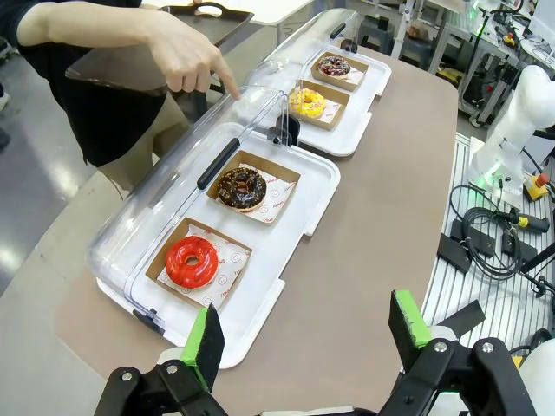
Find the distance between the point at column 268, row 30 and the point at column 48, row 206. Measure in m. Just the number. 2.32
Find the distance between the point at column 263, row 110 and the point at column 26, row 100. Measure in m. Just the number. 2.87
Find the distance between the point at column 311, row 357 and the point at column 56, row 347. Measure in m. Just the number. 1.36
